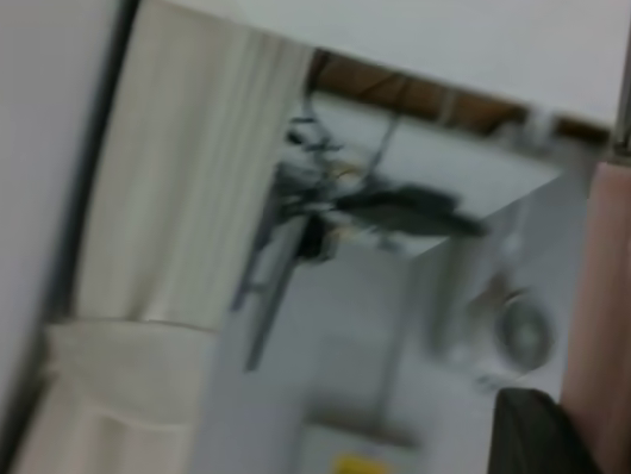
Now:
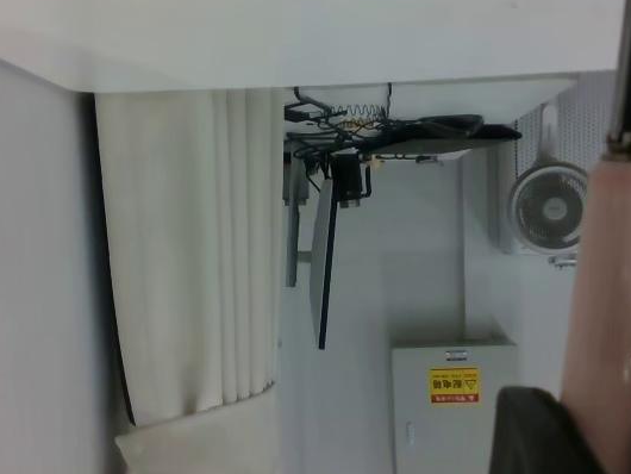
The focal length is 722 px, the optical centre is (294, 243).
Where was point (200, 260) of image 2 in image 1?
[189, 180]
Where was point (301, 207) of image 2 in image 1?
[265, 248]
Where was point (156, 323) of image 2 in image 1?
[128, 224]
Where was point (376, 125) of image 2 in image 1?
[363, 176]
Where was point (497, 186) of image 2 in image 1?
[447, 298]
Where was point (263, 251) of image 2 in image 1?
[246, 201]
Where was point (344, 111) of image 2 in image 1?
[339, 147]
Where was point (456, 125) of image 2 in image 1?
[435, 199]
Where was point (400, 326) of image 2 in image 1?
[320, 406]
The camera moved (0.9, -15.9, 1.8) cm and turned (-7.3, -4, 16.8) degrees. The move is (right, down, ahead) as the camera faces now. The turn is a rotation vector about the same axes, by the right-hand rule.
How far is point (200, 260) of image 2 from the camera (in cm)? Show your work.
In image 1: (189, 180)
Lens distortion: small
Corrected for the turn = (189, 180) rotated by (7.3, 4, -16.8) degrees = (211, 114)
Disparity in y = 114 − 260 = -146 px
Pixels from centre = 114 − 243 = -129 px
Depth = (focal length × move down − pixels from centre × move ahead) / disparity = (722 × (-15.9) − (-129) × 1.8) / (-146) = (-11479.8 − (-232.2)) / (-146) = -11247.6 / (-146) = 77.0 cm
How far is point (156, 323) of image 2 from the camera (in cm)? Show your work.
In image 1: (128, 224)
Lens distortion: small
Corrected for the turn = (128, 224) rotated by (7.3, 4, -16.8) degrees = (167, 175)
Disparity in y = 175 − 323 = -148 px
Pixels from centre = 175 − 243 = -68 px
Depth = (focal length × move down − pixels from centre × move ahead) / disparity = (722 × (-15.9) − (-68) × 1.8) / (-148) = (-11479.8 − (-122.4)) / (-148) = -11357.4 / (-148) = 76.7 cm
